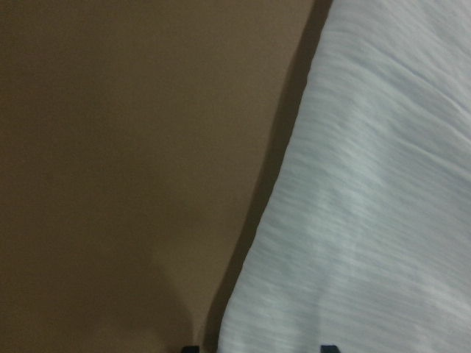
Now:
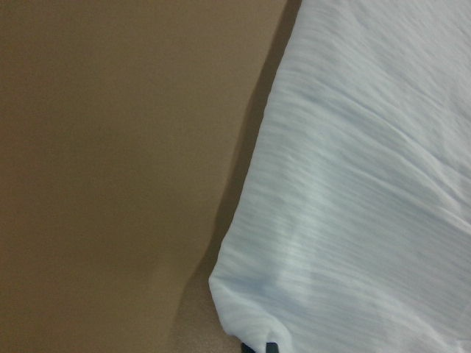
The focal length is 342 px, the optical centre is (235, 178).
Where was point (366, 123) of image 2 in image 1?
[416, 91]
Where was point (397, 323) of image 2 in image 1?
[446, 310]
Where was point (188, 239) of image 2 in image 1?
[225, 213]
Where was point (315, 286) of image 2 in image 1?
[360, 268]
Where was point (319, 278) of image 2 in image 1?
[364, 259]
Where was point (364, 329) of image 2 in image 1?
[411, 316]
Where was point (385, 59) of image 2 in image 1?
[437, 22]
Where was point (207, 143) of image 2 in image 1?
[246, 109]
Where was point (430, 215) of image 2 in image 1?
out of view
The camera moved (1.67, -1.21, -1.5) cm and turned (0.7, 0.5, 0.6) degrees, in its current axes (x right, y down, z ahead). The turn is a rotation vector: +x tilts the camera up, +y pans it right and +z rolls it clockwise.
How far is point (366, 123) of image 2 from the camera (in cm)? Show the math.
In image 1: (416, 91)
Lens distortion: small
Corrected for the turn = (416, 91) rotated by (-0.7, -0.5, -0.6) degrees = (411, 94)
Disparity in x = 411 - 366 = 45 px
Pixels from centre = 411 - 235 = 176 px
Depth = (focal length * move right - pixels from centre * move ahead) / disparity = (342 * 1.67 - 176 * (-1.5)) / 45 = (571.14 - (-264)) / 45 = 835.14 / 45 = 18.6 cm
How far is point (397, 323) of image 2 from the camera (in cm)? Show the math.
In image 1: (446, 310)
Lens distortion: small
Corrected for the turn = (446, 310) rotated by (-0.7, -0.5, -0.6) degrees = (444, 312)
Disparity in x = 444 - 397 = 47 px
Pixels from centre = 444 - 235 = 209 px
Depth = (focal length * move right - pixels from centre * move ahead) / disparity = (342 * 1.67 - 209 * (-1.5)) / 47 = (571.14 - (-313.5)) / 47 = 884.64 / 47 = 18.8 cm
